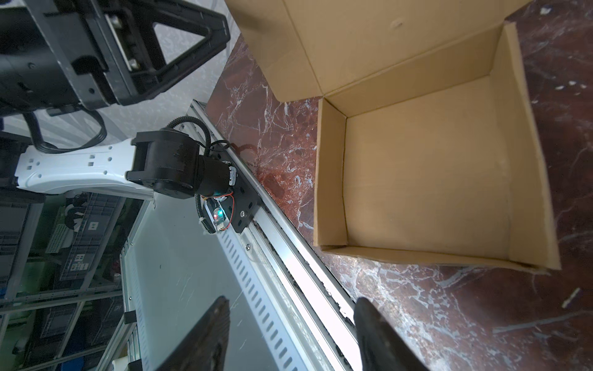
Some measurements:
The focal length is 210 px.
the box at [433, 191] left-right offset from the fingertips: 137 millimetres to the right.
remaining stroke from the jaw tips to the box at [433, 191]: 109 millimetres.
